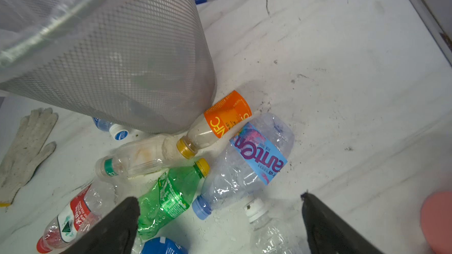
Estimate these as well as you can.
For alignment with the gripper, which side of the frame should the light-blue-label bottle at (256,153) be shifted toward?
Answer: left
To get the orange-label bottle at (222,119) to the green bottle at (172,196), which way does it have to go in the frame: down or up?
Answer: down
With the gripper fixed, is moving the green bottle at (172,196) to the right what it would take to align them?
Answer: yes
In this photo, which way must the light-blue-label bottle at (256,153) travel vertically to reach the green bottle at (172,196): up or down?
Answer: down
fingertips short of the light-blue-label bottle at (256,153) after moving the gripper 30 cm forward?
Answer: no
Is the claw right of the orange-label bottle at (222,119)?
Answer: no
